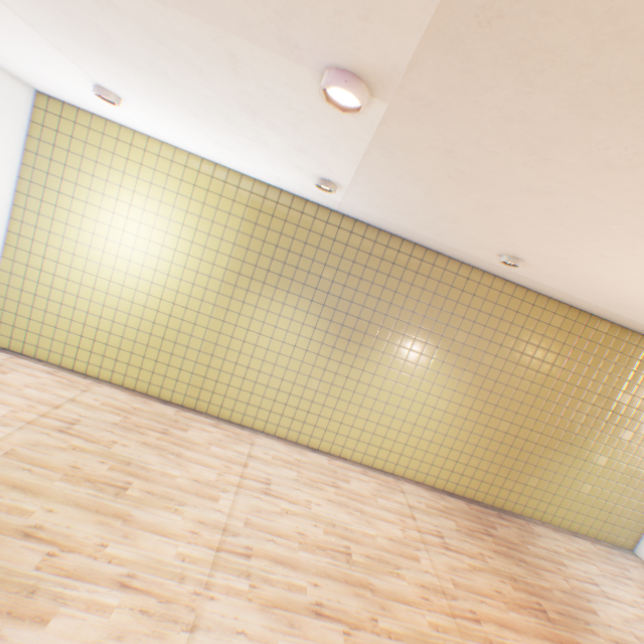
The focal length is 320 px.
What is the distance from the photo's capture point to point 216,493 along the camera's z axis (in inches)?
175

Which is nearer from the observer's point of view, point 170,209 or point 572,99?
point 572,99

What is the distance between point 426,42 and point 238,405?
5994 millimetres

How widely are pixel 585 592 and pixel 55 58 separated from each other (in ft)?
33.5

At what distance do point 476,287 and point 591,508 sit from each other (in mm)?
5616

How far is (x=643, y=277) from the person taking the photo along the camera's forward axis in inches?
122

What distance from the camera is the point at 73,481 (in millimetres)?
3844

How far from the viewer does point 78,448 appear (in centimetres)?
434

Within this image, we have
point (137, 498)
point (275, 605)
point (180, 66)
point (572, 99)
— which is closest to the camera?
point (572, 99)

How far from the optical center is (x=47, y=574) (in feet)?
9.46

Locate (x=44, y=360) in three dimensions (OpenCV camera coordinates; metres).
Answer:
(-5.13, 0.72, 5.96)

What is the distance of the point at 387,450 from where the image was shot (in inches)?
257

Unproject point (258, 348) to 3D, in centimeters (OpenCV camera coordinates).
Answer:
(-120, 50, 605)

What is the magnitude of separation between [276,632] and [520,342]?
5902mm

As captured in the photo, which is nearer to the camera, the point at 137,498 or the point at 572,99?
the point at 572,99

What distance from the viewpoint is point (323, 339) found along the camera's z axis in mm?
6070

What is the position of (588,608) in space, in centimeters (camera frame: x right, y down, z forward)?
(411, 442, 497)

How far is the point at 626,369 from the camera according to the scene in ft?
21.0

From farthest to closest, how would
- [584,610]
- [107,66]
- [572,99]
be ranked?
1. [584,610]
2. [107,66]
3. [572,99]

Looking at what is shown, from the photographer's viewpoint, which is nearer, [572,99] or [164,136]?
[572,99]

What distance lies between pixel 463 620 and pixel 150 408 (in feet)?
18.3

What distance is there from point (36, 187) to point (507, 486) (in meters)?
10.5

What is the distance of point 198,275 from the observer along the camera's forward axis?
577 centimetres
